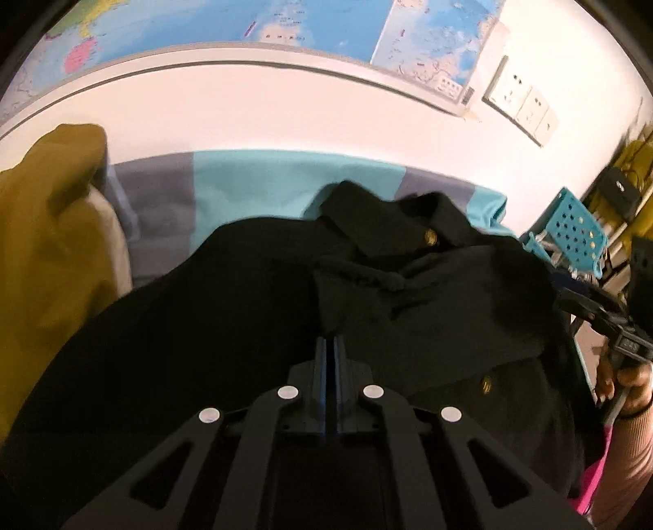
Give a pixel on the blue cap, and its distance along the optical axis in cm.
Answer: I don't see the blue cap anywhere in the frame.
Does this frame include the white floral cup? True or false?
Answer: False
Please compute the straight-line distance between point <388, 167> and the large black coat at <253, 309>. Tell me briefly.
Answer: About 24.7cm.
